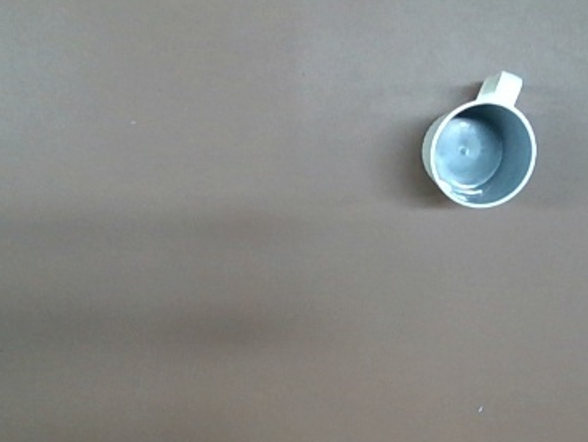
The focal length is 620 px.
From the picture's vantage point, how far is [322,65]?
0.578 metres

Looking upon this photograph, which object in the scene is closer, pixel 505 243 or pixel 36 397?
pixel 505 243

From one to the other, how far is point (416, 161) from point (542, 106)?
0.123 m

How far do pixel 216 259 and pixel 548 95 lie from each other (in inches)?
13.65

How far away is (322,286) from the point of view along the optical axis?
23.91 inches

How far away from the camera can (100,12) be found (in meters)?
0.591

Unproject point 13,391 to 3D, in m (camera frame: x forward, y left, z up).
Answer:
(0.657, 0.294, -0.180)

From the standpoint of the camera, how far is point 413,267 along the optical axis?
1.954 feet

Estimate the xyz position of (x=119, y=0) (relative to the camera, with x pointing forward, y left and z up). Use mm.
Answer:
(588, 156, 197)

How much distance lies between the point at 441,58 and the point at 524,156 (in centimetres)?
12.0

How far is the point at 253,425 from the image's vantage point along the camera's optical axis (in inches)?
25.07

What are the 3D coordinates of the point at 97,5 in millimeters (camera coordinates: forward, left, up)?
(590, 177, 193)

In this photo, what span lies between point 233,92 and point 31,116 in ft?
0.639

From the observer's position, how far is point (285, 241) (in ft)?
1.984

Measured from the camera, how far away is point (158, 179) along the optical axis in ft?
1.996

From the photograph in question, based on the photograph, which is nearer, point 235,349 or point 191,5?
point 191,5

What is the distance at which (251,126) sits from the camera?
59.2 centimetres

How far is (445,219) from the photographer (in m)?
0.586

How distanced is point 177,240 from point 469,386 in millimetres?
326

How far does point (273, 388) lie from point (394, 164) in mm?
255

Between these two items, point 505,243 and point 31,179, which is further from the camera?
point 31,179
